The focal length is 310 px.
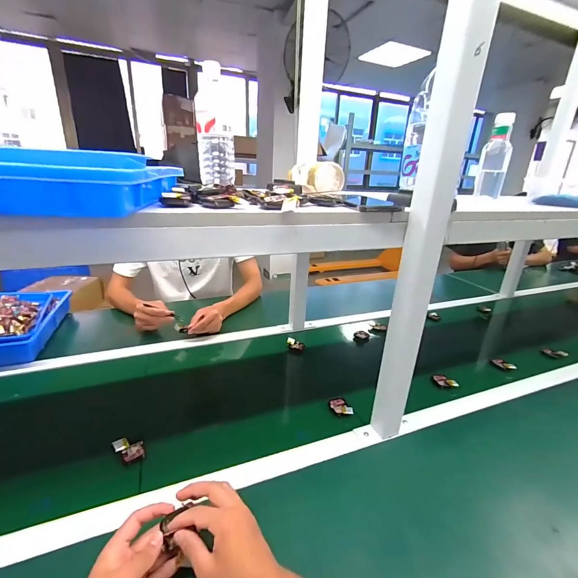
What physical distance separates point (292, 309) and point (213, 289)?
1.289 ft

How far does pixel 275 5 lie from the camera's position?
218.4 cm

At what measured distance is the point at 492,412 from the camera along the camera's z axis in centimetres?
62.2

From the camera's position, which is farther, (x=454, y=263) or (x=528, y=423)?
(x=454, y=263)

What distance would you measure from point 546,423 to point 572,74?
1.101m

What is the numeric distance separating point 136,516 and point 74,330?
2.627ft

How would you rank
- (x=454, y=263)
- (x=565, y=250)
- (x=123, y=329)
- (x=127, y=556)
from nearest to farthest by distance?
(x=127, y=556), (x=123, y=329), (x=454, y=263), (x=565, y=250)

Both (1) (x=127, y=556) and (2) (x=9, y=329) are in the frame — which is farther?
(2) (x=9, y=329)

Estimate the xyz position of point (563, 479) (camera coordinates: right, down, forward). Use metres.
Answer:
(0.500, 0.345, 0.558)

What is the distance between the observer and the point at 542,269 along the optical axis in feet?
5.040

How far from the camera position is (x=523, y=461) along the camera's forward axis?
59.6cm

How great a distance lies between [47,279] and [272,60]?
7.671ft

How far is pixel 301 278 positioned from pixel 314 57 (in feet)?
1.733

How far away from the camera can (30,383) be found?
32.77 inches

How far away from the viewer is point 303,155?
0.778 metres

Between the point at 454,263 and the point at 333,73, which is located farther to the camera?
the point at 333,73

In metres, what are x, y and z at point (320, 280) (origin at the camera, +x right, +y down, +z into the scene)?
(0.303, -0.081, 2.942)

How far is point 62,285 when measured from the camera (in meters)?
2.113

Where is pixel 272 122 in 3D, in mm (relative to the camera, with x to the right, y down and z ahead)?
(-131, -1356, 2499)

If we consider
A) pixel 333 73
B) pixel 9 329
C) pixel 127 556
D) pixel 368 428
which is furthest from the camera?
pixel 333 73

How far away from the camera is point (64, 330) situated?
93.5cm

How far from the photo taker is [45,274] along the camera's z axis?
219.6 cm

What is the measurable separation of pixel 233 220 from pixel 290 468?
43.7 centimetres
